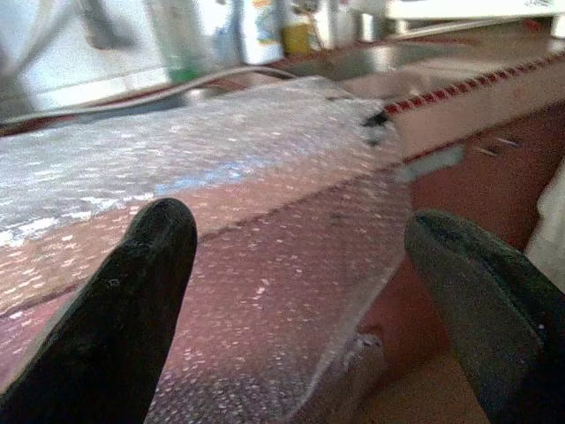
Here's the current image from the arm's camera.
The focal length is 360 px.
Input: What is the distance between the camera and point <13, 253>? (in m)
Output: 0.281 m.
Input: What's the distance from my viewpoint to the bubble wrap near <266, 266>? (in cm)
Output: 40.5 cm.
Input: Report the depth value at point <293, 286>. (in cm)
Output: 43.5 cm.
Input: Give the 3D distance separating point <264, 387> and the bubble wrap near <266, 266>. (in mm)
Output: 189 mm.
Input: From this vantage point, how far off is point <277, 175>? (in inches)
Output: 14.1 in.
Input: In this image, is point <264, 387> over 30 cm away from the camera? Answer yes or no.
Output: Yes.
